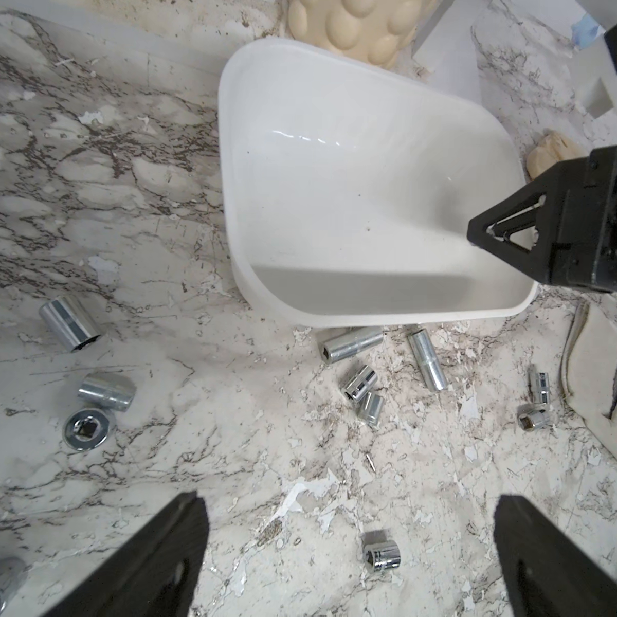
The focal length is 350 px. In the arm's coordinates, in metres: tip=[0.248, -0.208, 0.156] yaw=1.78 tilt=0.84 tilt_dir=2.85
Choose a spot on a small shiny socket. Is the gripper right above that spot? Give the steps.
Small shiny socket: pixel (106, 391)
Spot straight below the gripper: (239, 451)
Gap right in the image ≈ -0.075 m
Gap up in the image ≈ 0.034 m
Image right, in the arm's axes = (cos(yaw), sin(yaw)) = (cos(1.78), sin(1.78)) = (-0.208, 0.978)
Image up, in the arm's axes = (-sin(yaw), cos(yaw)) = (-0.978, -0.208)
Move = gap right * image right + gap up * image up = -0.075 * (-0.208, 0.978) + 0.034 * (-0.978, -0.208) = (-0.018, -0.080) m
New position = tip + move = (0.248, -0.208) + (-0.018, -0.080) = (0.230, -0.288) m
Length of the move = sqrt((-0.018)^2 + (-0.080)^2) = 0.082 m
Lined up (within 0.02 m)? 0.082 >= 0.02, so no
